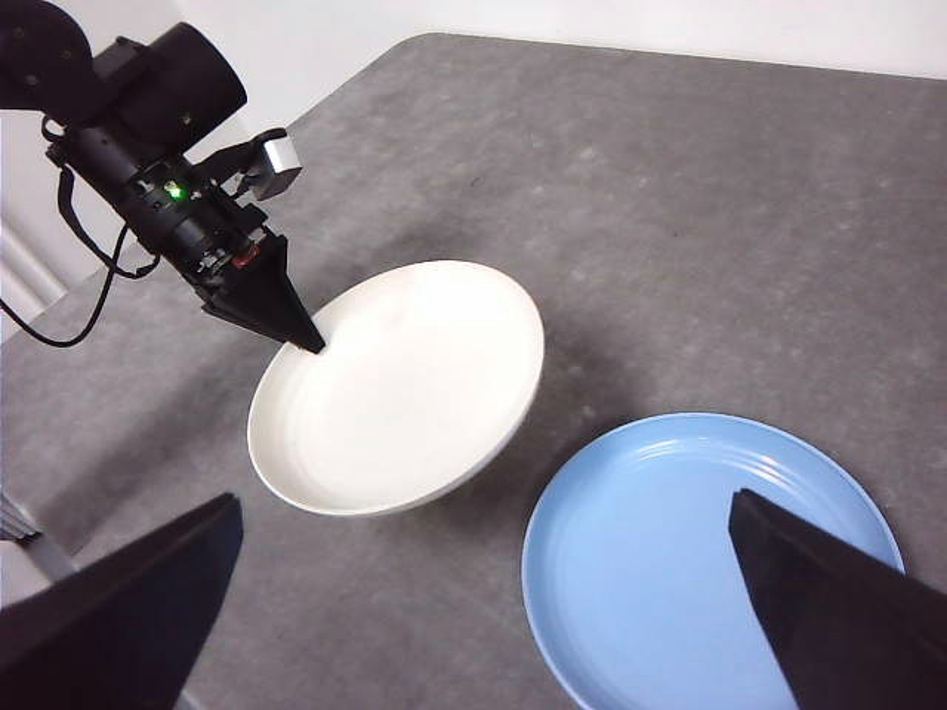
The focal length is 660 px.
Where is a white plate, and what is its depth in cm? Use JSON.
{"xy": [366, 428], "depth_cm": 41.9}
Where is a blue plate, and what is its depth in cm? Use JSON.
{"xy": [639, 610], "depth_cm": 37.9}
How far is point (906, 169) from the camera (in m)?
0.564
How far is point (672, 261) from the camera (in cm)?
55.9
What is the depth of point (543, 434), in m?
0.476
